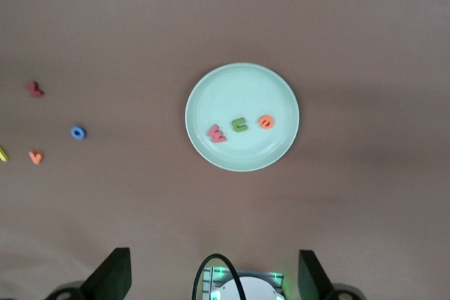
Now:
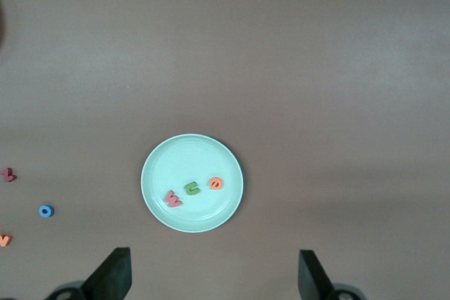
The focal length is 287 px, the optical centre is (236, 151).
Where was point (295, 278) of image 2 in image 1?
[331, 222]
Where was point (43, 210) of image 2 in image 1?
[76, 132]
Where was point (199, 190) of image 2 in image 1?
[246, 127]
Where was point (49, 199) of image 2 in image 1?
[81, 120]
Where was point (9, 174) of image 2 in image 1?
[36, 89]
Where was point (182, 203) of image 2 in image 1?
[226, 139]
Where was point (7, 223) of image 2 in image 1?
[37, 140]
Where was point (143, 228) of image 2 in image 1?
[182, 160]
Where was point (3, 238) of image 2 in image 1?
[35, 155]
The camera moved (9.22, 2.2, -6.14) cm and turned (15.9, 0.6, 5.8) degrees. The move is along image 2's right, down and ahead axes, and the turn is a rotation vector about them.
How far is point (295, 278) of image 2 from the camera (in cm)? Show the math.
Match in image 1: (331, 222)
Lens distortion: small
Without the rotation = (331, 222) rotated by (-15.9, -0.6, -5.8) degrees = (350, 303)
Parallax in x = 350 − 295 = 55 px
Pixels from centre = 350 − 236 = 114 px
Depth = (focal length × move right − pixels from centre × move ahead) ÷ parallax = (287 × 9.22 − 114 × (-6.14)) ÷ 55 = (2646.14 − (-699.96)) ÷ 55 = 3346.1 ÷ 55 = 60.8 cm
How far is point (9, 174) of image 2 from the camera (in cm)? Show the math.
Match in image 1: (36, 89)
Lens distortion: small
Without the rotation = (36, 89) rotated by (-15.9, -0.6, -5.8) degrees = (33, 190)
Parallax in x = 33 − 9 = 24 px
Pixels from centre = 33 − 236 = -203 px
Depth = (focal length × move right − pixels from centre × move ahead) ÷ parallax = (287 × 9.22 − (-203) × (-6.14)) ÷ 24 = (2646.14 − 1246.42) ÷ 24 = 1399.72 ÷ 24 = 58.3 cm
